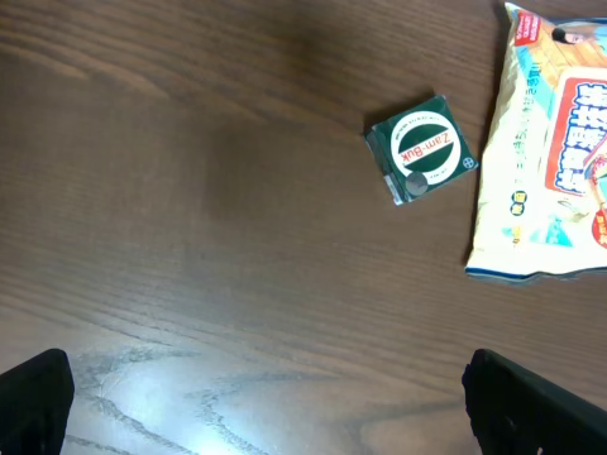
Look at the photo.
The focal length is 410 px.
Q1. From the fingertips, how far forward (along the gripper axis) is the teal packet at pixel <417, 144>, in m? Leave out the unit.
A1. 0.230

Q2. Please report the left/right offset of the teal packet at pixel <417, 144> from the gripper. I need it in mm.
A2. 114 to the right

